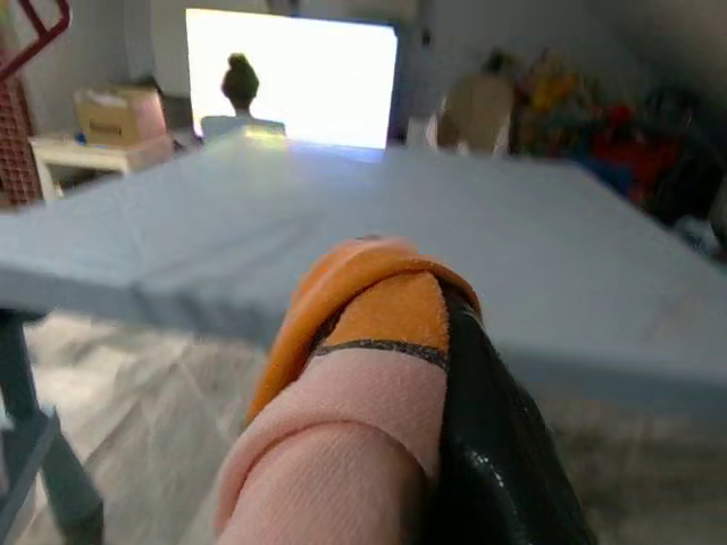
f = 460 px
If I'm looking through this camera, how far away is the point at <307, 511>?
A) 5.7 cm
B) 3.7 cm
A)
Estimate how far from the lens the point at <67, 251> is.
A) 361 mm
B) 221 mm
A)
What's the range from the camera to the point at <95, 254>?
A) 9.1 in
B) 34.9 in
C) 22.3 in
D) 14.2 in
D)
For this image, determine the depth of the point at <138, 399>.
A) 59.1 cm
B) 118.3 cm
B)
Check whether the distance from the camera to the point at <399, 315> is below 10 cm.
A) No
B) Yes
B)
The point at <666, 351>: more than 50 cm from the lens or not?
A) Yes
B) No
B)
